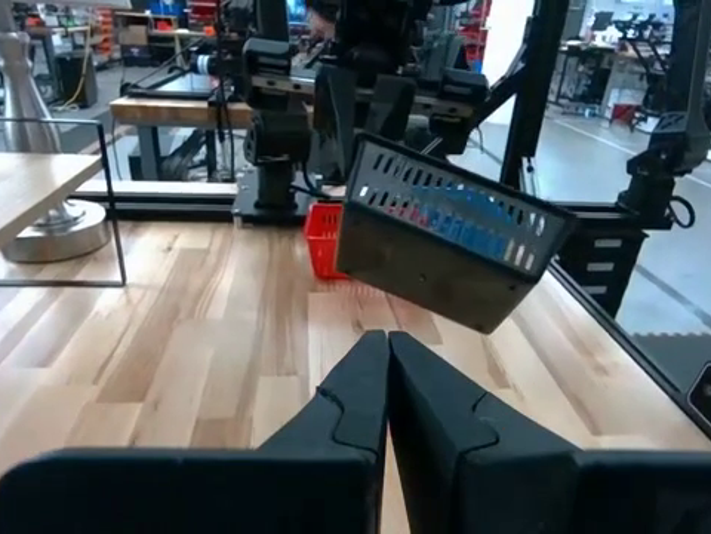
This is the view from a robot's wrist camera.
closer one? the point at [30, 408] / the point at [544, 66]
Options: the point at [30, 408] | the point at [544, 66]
the point at [30, 408]
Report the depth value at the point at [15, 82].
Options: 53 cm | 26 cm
53 cm
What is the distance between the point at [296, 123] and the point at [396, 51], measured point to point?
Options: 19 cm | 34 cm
34 cm
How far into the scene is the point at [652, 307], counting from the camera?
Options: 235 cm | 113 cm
235 cm
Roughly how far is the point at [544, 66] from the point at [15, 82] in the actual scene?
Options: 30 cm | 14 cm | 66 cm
66 cm
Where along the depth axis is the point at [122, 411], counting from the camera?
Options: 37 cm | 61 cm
37 cm
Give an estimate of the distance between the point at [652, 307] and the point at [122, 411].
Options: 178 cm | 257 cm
257 cm
